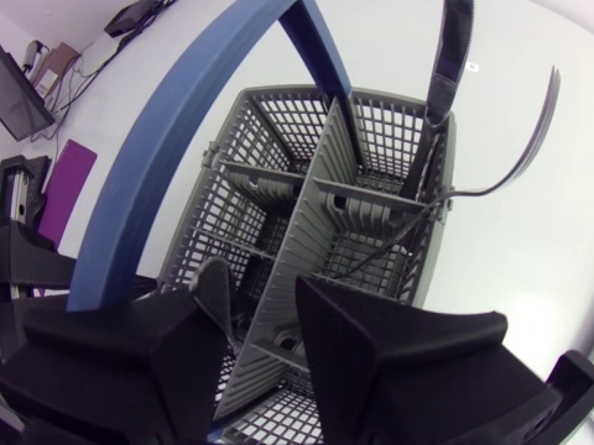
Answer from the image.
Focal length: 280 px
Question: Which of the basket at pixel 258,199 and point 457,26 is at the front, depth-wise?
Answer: point 457,26

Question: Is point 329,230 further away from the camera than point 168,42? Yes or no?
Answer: no

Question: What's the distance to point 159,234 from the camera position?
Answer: 33.3 cm

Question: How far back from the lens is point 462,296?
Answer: 20.9 cm

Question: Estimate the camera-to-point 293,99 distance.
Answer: 18.1 cm

